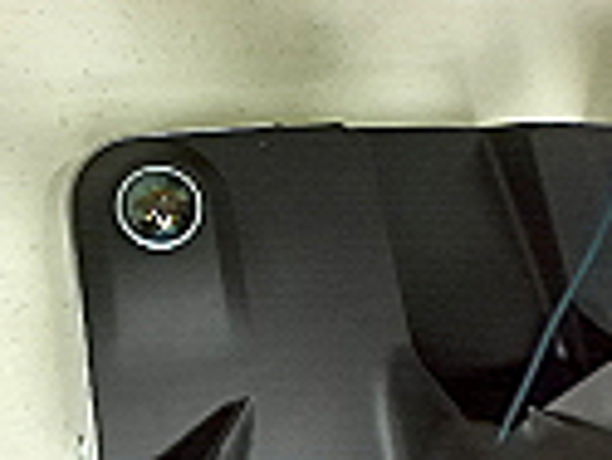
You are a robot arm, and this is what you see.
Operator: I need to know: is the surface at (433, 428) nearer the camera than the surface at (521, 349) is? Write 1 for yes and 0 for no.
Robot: 1
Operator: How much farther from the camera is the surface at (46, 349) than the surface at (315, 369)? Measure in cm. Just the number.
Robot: 20.3
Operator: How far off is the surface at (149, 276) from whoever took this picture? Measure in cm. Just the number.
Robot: 28.9
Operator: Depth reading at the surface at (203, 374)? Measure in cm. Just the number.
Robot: 29.0
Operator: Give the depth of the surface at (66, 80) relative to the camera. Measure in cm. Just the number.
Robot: 54.7
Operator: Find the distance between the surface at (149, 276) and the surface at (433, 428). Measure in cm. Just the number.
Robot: 21.5
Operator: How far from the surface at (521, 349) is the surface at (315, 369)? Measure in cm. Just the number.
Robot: 22.3
